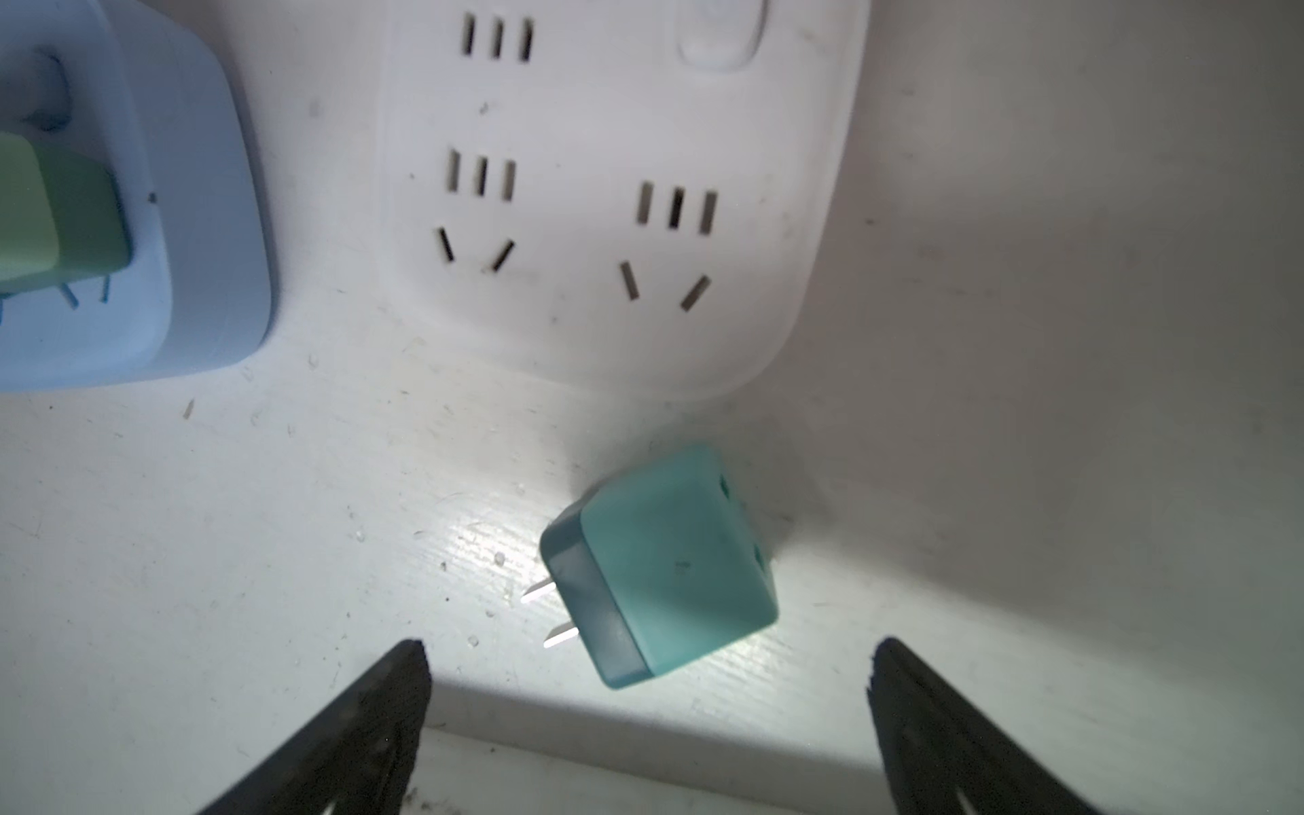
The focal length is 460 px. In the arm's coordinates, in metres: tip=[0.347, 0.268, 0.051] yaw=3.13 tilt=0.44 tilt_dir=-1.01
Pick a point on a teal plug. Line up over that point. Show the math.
Teal plug: pixel (659, 564)
Where the gripper would land: (659, 622)
Error right in the picture ≈ 0.000 m
Error up in the picture ≈ 0.013 m
Picture right, in the arm's axes = (cos(yaw), sin(yaw)) = (cos(3.13), sin(3.13)) = (-1.000, 0.012)
Picture up, in the arm's axes = (-sin(yaw), cos(yaw)) = (-0.012, -1.000)
Move = error right × picture right + error up × picture up = 0.000 × (-1.000, 0.012) + 0.013 × (-0.012, -1.000) = (0.000, -0.013) m
Target = tip + move = (0.347, 0.268) + (0.000, -0.013) = (0.347, 0.255) m
Length of the move = √(0.000² + (-0.013)²) = 0.013 m
Already lined up (within 0.02 m)? 0.013 < 0.02, so yes
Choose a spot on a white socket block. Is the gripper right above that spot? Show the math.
White socket block: pixel (600, 211)
Where the gripper would land: (659, 622)
Error right in the picture ≈ -0.012 m
Error up in the picture ≈ 0.087 m
Picture right, in the arm's axes = (cos(yaw), sin(yaw)) = (cos(3.13), sin(3.13)) = (-1.000, 0.012)
Picture up, in the arm's axes = (-sin(yaw), cos(yaw)) = (-0.012, -1.000)
Move = error right × picture right + error up × picture up = -0.012 × (-1.000, 0.012) + 0.087 × (-0.012, -1.000) = (0.011, -0.087) m
Target = tip + move = (0.347, 0.268) + (0.011, -0.087) = (0.358, 0.181) m
Length of the move = √(0.011² + (-0.087)²) = 0.088 m
Lined up (within 0.02 m)? 0.088 ≥ 0.02, so no
